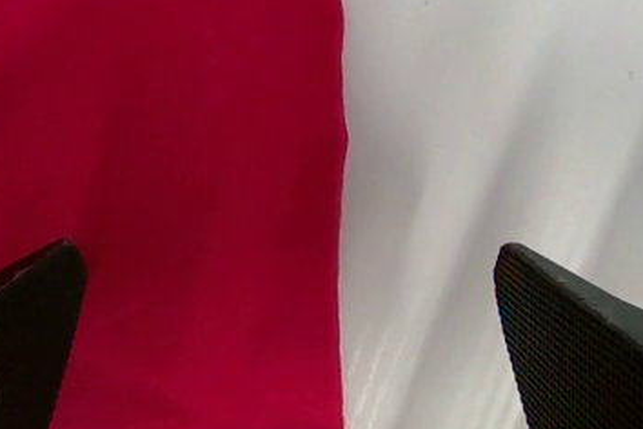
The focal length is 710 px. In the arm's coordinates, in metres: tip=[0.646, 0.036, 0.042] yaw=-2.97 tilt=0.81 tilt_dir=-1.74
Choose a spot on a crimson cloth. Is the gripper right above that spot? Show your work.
Crimson cloth: pixel (29, 8)
Spot straight below the gripper: (260, 239)
Gap right in the image ≈ -0.049 m
Gap up in the image ≈ 0.050 m
Image right, in the arm's axes = (cos(yaw), sin(yaw)) = (cos(-2.97), sin(-2.97)) = (-0.985, -0.171)
Image up, in the arm's axes = (-sin(yaw), cos(yaw)) = (0.171, -0.985)
Move = gap right × image right + gap up × image up = -0.049 × (-0.985, -0.171) + 0.050 × (0.171, -0.985) = (0.057, -0.041) m
New position = tip + move = (0.646, 0.036) + (0.057, -0.041) = (0.703, -0.005) m
Length of the move = √(0.057² + (-0.041)²) = 0.070 m
Lined up (within 0.02 m)? 0.070 ≥ 0.02, so no
